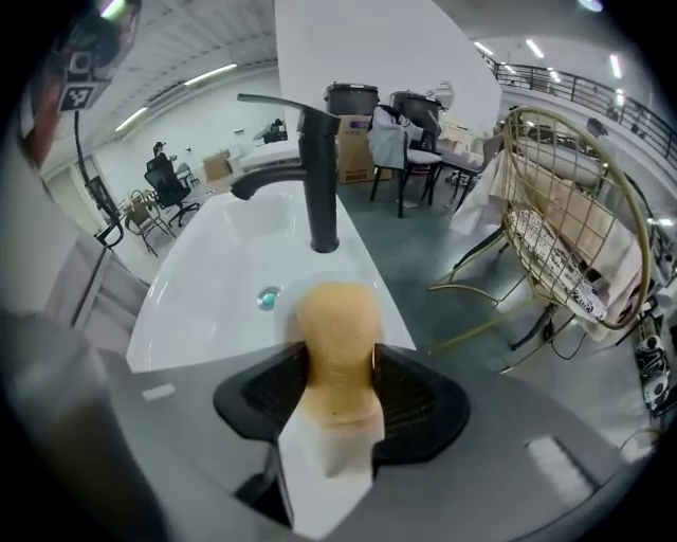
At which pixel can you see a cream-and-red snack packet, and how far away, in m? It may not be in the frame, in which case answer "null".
null
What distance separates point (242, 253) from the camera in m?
0.401 m
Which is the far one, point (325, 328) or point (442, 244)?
Point (442, 244)
